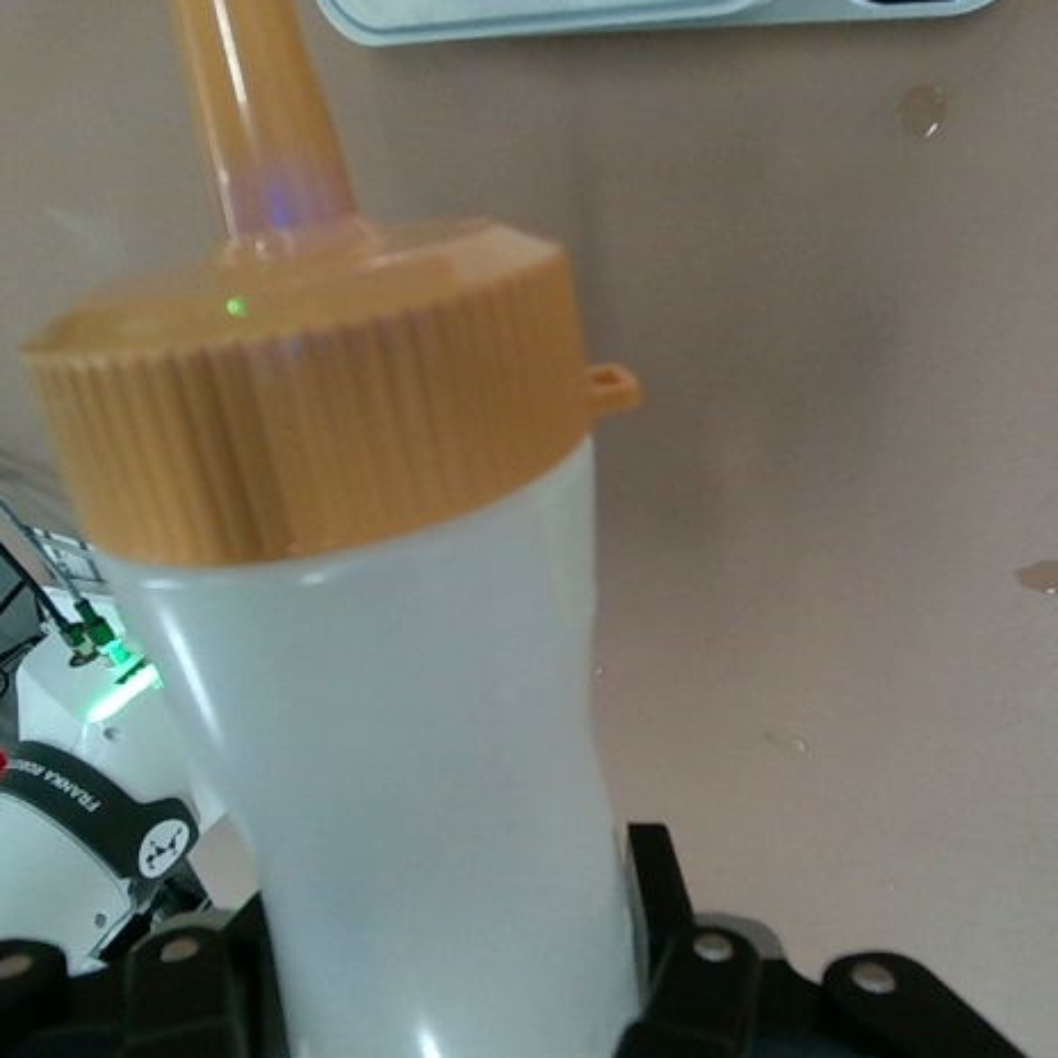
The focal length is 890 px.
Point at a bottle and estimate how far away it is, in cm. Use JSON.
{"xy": [322, 429], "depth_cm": 6.7}
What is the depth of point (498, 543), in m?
0.078
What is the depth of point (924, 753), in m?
0.383
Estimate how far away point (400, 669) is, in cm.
7.8
